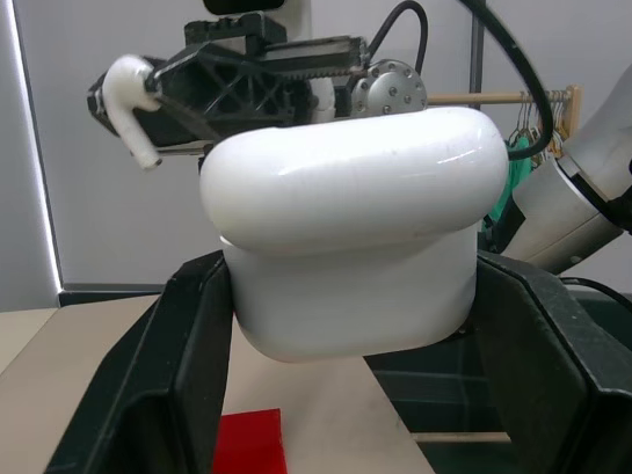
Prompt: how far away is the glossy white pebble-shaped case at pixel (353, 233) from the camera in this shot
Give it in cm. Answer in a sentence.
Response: The glossy white pebble-shaped case at pixel (353, 233) sits 7.7 centimetres from the camera.

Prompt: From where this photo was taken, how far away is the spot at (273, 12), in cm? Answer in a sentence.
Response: The distance between the camera and the spot at (273, 12) comes out to 18.0 centimetres.

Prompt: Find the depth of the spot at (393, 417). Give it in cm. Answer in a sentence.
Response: The z-distance from the camera to the spot at (393, 417) is 38.0 centimetres.

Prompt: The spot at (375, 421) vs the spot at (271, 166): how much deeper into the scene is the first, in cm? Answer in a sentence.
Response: The spot at (375, 421) sits deeper in the scene than the spot at (271, 166), by 30.4 centimetres.

